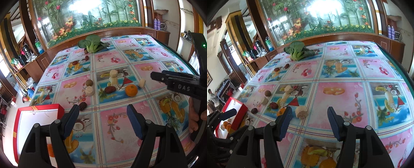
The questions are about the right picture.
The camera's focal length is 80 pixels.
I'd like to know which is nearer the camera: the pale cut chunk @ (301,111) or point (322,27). The pale cut chunk @ (301,111).
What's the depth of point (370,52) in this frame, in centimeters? Approx. 27.8 cm.
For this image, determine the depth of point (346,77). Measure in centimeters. Approx. 21.2 cm.
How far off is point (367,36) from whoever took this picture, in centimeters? Approx. 74.0 cm.
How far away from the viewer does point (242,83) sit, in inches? Approx. 97.7 in.
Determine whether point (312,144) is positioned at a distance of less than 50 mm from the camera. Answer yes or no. No.
